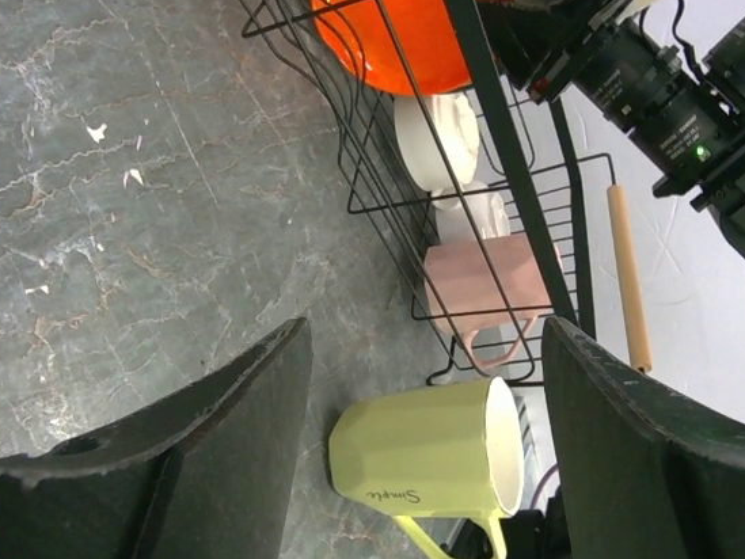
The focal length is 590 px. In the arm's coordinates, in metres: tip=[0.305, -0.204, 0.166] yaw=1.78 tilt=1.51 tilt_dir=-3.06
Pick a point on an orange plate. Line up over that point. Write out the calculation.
Orange plate: at (426, 38)
Where the gripper would land: (19, 409)
Gap right in the image ≈ 0.150 m
Gap up in the image ≈ 0.326 m
Image right, in the arm's axes = (cos(yaw), sin(yaw)) = (cos(1.78), sin(1.78)) = (-0.208, 0.978)
Image up, in the arm's axes = (-sin(yaw), cos(yaw)) = (-0.978, -0.208)
Move = gap right * image right + gap up * image up = 0.150 * (-0.208, 0.978) + 0.326 * (-0.978, -0.208) = (-0.350, 0.079) m
Target = tip + move = (0.305, -0.204) + (-0.350, 0.079) = (-0.045, -0.125) m
Length of the move = sqrt((-0.350)^2 + 0.079^2) = 0.359 m
Lined up before moving (within 0.02 m)? 0.359 >= 0.02, so no
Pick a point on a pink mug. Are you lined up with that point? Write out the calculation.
Pink mug: at (459, 272)
Where the gripper would land: (19, 409)
Gap right in the image ≈ 0.285 m
Gap up in the image ≈ 0.193 m
Image right, in the arm's axes = (cos(yaw), sin(yaw)) = (cos(1.78), sin(1.78)) = (-0.208, 0.978)
Image up, in the arm's axes = (-sin(yaw), cos(yaw)) = (-0.978, -0.208)
Move = gap right * image right + gap up * image up = 0.285 * (-0.208, 0.978) + 0.193 * (-0.978, -0.208) = (-0.248, 0.239) m
Target = tip + move = (0.305, -0.204) + (-0.248, 0.239) = (0.057, 0.035) m
Length of the move = sqrt((-0.248)^2 + 0.239^2) = 0.344 m
Lined up (within 0.02 m)? 0.344 >= 0.02, so no
